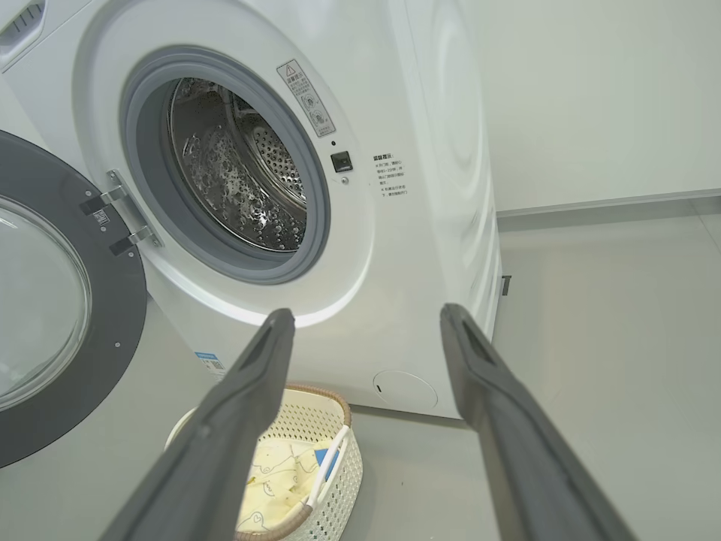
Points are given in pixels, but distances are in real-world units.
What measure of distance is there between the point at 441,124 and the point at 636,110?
0.655 m

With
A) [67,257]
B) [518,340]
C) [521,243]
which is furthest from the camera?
[521,243]

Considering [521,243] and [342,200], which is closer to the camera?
[342,200]

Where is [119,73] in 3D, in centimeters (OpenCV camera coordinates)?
(-29.3, -24.0, 45.0)

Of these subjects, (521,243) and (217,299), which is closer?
(217,299)

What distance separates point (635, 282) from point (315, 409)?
0.688m

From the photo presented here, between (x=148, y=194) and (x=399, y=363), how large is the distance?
17.87 inches

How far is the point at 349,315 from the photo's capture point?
53.1 cm

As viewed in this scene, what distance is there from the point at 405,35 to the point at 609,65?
679 millimetres

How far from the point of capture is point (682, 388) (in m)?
0.545

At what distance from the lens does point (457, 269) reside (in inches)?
18.21

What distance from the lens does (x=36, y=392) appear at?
498mm

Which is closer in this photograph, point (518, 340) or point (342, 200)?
point (342, 200)

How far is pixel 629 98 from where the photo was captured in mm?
773

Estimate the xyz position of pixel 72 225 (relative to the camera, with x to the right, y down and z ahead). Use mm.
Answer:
(-398, -63, 514)

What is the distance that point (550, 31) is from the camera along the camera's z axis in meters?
0.752

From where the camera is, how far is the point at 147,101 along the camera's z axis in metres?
0.469

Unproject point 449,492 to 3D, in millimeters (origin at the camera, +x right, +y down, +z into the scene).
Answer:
(127, 317, 528)

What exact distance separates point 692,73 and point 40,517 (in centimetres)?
157.1

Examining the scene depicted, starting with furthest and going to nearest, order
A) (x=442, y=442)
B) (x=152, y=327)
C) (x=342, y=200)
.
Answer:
(x=152, y=327) → (x=442, y=442) → (x=342, y=200)

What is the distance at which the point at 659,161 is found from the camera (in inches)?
32.37

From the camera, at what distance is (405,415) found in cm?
65.6

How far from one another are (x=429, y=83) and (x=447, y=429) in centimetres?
51.4
